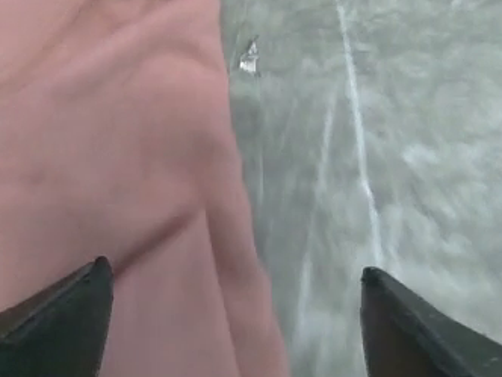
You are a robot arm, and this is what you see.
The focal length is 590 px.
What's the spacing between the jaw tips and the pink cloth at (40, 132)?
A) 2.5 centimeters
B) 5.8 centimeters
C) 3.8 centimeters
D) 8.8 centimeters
D) 8.8 centimeters

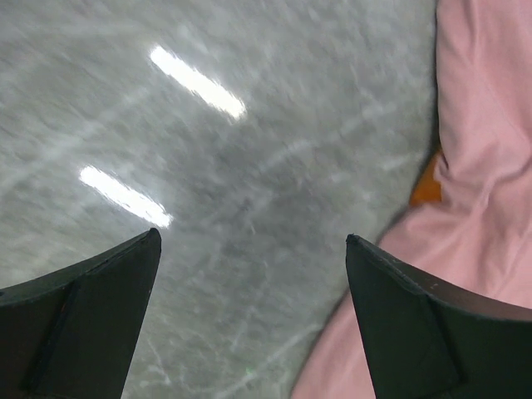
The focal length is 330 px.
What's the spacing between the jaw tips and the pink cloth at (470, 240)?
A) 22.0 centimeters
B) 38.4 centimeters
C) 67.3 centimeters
A) 22.0 centimeters

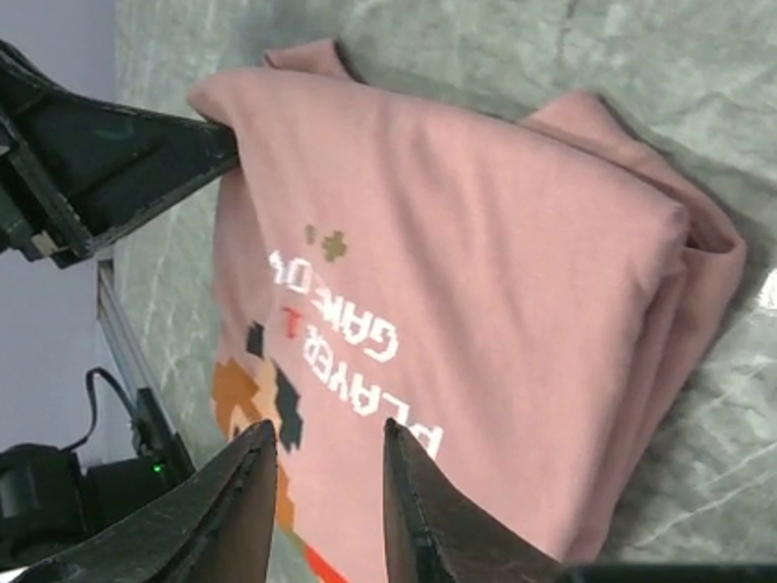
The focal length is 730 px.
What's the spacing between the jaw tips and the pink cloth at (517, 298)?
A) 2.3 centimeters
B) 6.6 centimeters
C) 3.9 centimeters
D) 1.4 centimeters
B) 6.6 centimeters

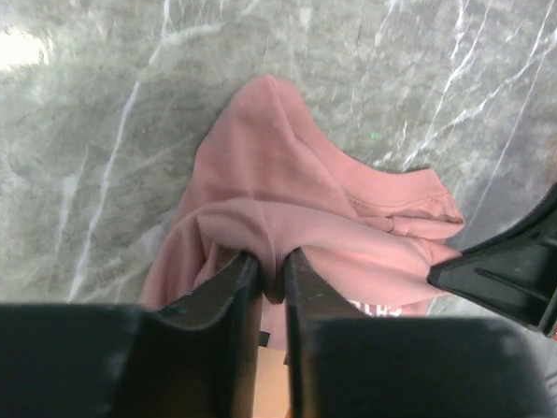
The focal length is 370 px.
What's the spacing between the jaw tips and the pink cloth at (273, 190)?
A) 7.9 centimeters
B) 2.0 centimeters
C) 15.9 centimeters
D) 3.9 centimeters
D) 3.9 centimeters

